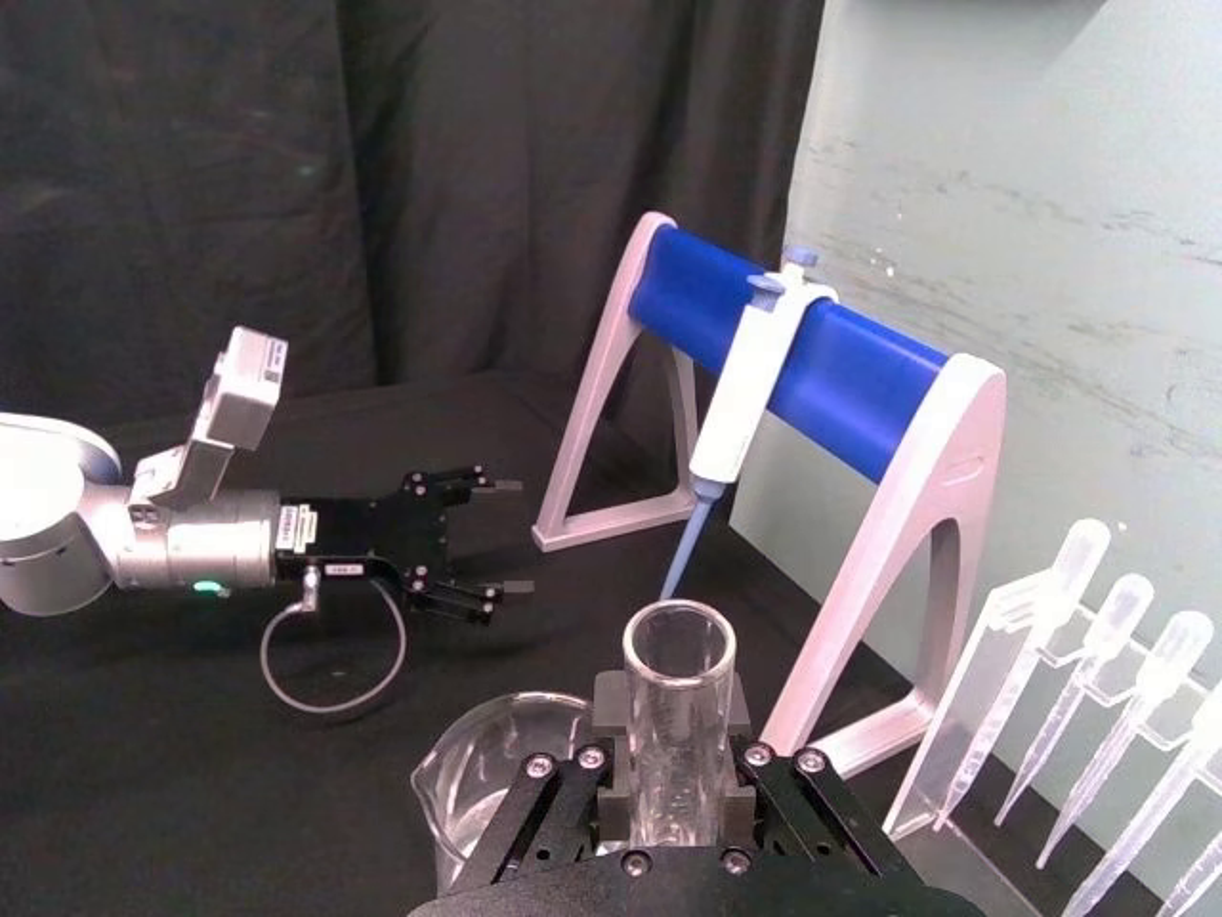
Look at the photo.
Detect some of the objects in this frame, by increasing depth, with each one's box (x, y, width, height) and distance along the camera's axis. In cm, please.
1. plastic transfer pipette: [1037, 611, 177, 258], 28.0 cm
2. plastic transfer pipette: [995, 573, 158, 252], 29.6 cm
3. plastic transfer pipette: [934, 520, 177, 311], 30.7 cm
4. clear acrylic pipette rack: [884, 520, 338, 351], 33.4 cm
5. glass beaker: [411, 692, 181, 200], 34.0 cm
6. white and blue micropipette: [661, 246, 177, 354], 40.4 cm

